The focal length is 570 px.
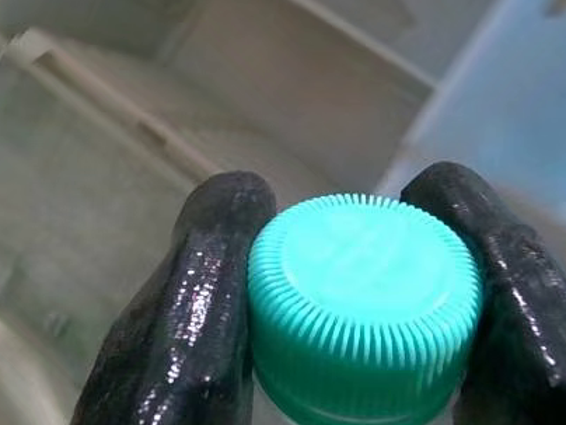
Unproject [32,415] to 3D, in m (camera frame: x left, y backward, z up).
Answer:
(0.198, -0.461, -0.160)

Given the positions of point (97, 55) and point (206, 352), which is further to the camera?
point (97, 55)

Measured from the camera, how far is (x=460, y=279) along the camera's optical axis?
6.9cm

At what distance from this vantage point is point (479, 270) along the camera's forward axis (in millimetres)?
73

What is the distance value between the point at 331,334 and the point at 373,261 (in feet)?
0.037

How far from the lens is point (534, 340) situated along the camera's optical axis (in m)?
0.061

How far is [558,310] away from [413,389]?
19mm

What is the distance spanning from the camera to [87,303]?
50.2 centimetres

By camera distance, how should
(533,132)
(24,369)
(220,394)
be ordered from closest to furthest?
(220,394)
(533,132)
(24,369)

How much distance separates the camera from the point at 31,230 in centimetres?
51.0

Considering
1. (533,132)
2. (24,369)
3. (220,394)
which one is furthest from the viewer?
(24,369)

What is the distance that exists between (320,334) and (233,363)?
0.010m

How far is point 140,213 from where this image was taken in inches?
18.63

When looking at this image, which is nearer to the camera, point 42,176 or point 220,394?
point 220,394

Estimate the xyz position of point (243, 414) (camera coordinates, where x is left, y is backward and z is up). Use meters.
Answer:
(0.005, -0.066, -0.023)

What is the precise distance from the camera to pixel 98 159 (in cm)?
47.9

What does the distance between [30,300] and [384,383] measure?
515 mm

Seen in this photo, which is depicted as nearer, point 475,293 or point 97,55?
point 475,293

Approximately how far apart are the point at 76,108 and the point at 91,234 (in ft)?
0.357

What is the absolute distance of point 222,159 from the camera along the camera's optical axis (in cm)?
45.5

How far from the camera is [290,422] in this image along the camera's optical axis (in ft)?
0.248

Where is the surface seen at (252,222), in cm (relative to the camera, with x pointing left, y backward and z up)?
(0.4, -8.0, -0.1)
